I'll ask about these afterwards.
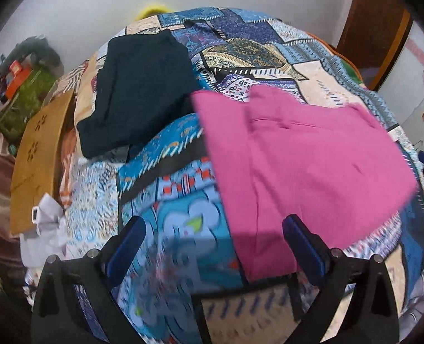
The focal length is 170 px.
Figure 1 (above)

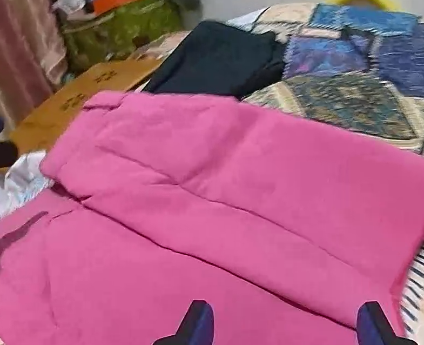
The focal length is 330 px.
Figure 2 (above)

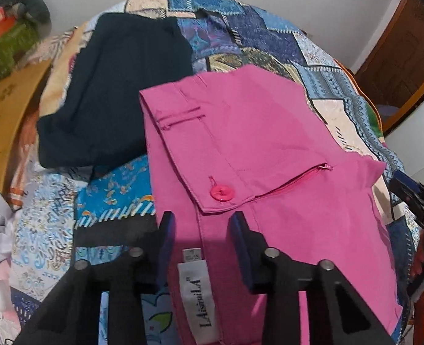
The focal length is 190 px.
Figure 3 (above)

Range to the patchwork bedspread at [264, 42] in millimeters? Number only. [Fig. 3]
424
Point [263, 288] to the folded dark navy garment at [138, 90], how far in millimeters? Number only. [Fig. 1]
330
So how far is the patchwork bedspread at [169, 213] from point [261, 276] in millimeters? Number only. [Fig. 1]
91
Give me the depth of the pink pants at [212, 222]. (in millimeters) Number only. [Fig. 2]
207
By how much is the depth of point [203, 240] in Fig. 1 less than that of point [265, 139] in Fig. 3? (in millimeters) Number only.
60
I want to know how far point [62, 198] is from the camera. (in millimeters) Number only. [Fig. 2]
256
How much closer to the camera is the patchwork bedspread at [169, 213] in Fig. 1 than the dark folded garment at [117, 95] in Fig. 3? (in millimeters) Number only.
82
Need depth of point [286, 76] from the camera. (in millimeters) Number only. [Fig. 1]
268
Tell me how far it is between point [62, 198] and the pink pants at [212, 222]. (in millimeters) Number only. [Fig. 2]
134
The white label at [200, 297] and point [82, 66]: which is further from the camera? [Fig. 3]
point [82, 66]
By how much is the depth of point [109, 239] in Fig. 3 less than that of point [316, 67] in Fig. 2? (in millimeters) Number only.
481
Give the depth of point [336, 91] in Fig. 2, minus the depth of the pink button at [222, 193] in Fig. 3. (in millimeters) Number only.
275
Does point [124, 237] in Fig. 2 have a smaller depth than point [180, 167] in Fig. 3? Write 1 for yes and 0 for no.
0
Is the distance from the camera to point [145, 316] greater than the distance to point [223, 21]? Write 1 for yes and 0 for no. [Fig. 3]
0
